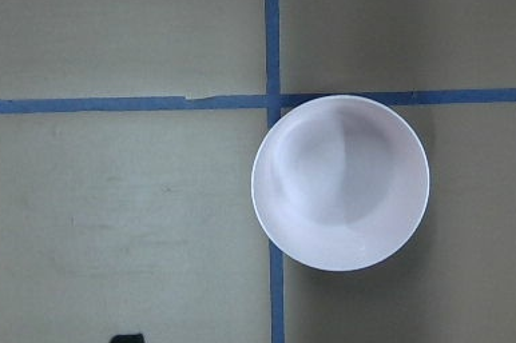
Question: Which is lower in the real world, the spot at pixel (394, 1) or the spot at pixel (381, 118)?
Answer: the spot at pixel (394, 1)

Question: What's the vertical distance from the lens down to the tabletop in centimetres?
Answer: 44.6 centimeters

